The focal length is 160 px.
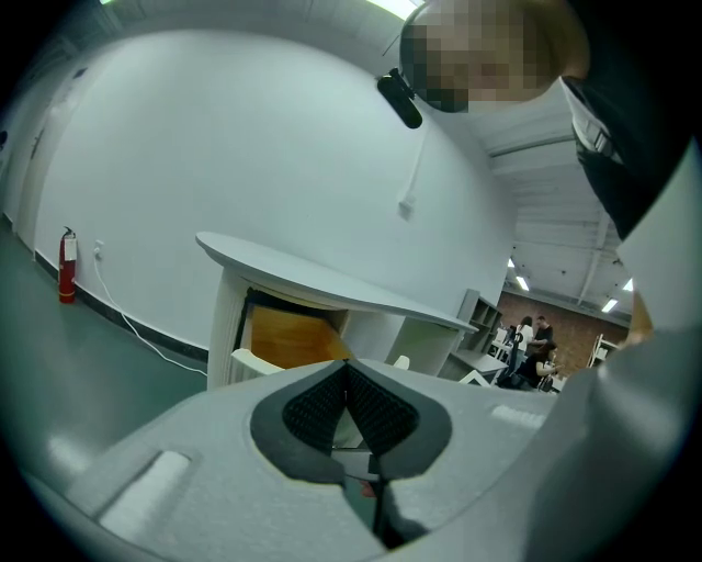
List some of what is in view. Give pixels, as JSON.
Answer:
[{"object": "red fire extinguisher", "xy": [68, 263]}]

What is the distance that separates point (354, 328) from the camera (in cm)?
100.0

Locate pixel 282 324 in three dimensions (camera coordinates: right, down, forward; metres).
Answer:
(-0.161, 0.107, 0.367)

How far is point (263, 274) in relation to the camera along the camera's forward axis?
0.199 m

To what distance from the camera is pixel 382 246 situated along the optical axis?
0.961m

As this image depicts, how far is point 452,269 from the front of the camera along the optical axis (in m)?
1.232

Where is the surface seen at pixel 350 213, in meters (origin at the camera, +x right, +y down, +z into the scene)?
(-0.002, -0.353, 0.855)

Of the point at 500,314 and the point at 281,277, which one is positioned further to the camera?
the point at 500,314

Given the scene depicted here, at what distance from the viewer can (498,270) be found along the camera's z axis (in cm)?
157.8

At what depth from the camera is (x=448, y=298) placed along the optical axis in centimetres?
127.7

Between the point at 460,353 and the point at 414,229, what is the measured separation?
1197mm

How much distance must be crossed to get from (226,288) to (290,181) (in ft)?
2.177

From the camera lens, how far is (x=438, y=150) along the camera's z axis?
98.2cm

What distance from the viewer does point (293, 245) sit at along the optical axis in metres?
0.785

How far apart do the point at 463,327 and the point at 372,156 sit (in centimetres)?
100.6

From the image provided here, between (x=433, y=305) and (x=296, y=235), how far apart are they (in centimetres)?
111.2

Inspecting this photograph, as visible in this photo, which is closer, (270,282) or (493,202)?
(270,282)

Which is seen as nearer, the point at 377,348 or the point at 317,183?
the point at 317,183
